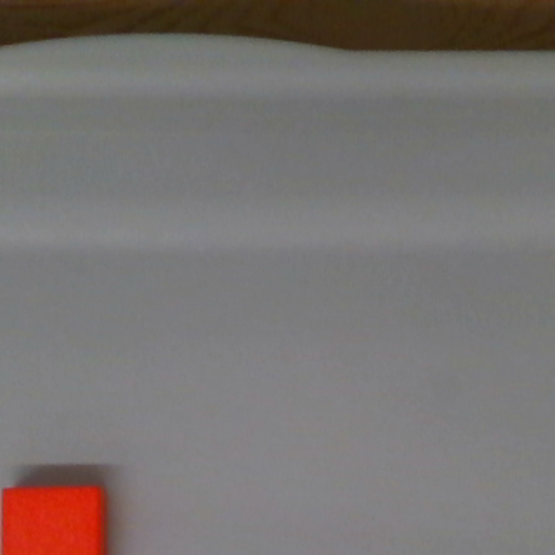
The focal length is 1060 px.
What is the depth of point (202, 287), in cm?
51.7
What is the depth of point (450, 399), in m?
0.519
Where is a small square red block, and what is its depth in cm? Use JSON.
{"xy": [52, 526], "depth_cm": 48.8}
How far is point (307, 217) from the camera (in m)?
0.520
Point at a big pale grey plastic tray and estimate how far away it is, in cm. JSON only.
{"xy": [450, 363], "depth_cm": 52.0}
